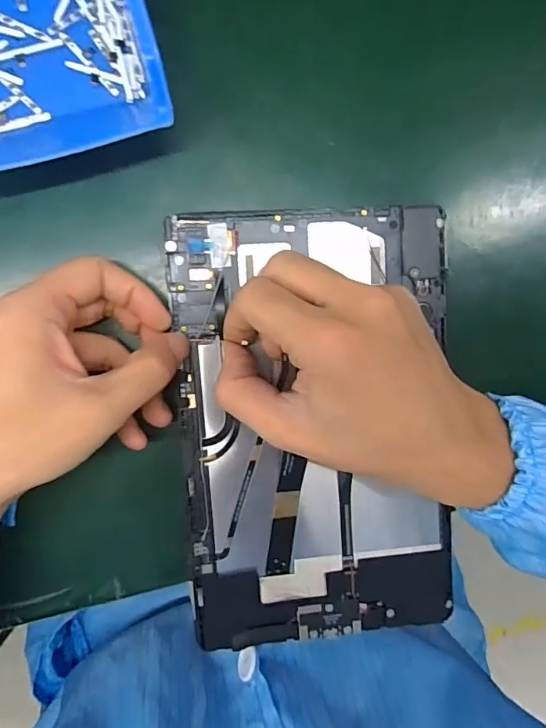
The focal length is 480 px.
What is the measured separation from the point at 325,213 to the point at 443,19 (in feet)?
1.762

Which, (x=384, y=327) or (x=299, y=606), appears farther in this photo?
(x=299, y=606)

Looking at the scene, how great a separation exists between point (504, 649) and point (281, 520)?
1.529 feet

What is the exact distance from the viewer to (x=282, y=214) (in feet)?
0.830

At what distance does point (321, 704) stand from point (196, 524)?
11.8 cm

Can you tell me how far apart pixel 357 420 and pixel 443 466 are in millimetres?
45

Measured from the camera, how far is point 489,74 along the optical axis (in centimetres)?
63.9

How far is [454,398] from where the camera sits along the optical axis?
21.0cm

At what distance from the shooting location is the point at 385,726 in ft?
0.825

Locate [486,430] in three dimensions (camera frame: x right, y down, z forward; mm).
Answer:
(98, 30, 220)

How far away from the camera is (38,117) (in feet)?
0.835

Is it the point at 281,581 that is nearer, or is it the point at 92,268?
the point at 92,268

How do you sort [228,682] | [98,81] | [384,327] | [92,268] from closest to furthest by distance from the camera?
[384,327] < [92,268] < [98,81] < [228,682]

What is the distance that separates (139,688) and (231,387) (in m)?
0.208

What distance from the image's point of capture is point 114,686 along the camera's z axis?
306mm

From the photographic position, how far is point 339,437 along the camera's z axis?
200 millimetres

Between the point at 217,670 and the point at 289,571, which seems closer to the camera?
the point at 289,571

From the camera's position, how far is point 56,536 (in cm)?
27.9

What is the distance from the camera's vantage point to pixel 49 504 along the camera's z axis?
0.276 m

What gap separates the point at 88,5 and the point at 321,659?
0.383 metres

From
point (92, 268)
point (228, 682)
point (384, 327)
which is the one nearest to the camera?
point (384, 327)

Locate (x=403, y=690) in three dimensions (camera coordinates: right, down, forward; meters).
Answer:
(0.073, 0.182, 0.268)

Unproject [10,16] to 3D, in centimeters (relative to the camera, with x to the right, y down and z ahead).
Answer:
(-13.4, -17.8, 24.6)
